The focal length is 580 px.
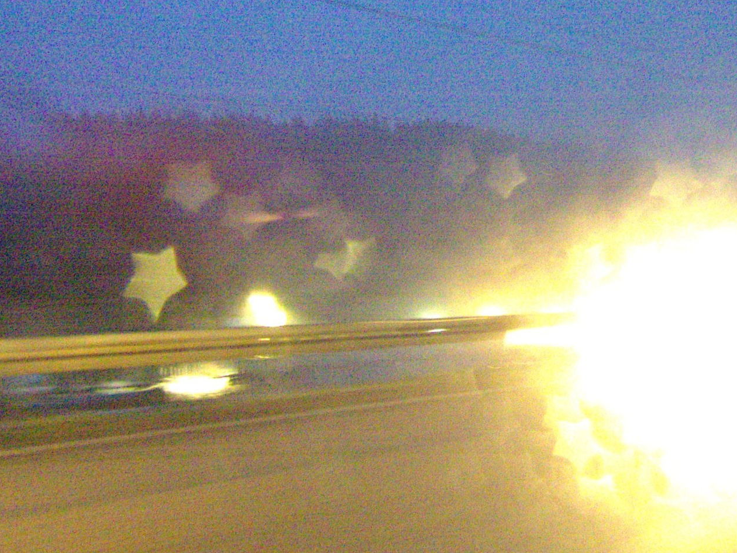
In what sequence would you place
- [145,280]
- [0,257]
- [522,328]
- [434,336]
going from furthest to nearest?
[145,280]
[0,257]
[522,328]
[434,336]

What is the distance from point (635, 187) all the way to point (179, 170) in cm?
1827

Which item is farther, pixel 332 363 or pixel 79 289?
pixel 332 363

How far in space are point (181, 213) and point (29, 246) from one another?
7338mm

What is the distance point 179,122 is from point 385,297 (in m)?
18.0

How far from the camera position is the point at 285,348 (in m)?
6.24

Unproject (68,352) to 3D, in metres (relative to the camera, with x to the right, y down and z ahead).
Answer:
(-2.65, 0.65, 5.52)

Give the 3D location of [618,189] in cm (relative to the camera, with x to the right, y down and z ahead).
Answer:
(428, -142, 941)

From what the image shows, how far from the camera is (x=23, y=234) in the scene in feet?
79.8

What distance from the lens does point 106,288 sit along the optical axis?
24.6m

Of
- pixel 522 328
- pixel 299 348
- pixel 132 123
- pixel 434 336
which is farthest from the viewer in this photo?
pixel 132 123

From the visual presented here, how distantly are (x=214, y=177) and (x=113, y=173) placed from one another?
3.31 meters

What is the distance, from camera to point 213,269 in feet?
83.9

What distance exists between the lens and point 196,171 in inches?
900

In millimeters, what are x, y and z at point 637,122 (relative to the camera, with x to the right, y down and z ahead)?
(4465, -2464, 9058)

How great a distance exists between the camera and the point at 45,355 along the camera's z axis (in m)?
5.41

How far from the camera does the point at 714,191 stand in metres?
8.62

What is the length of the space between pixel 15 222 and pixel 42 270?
2890 millimetres

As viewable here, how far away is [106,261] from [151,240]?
1.86 meters

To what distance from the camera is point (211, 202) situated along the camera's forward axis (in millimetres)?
22386

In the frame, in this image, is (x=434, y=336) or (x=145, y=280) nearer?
(x=434, y=336)

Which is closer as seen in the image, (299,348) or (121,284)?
(299,348)

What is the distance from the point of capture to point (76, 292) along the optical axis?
2382 centimetres
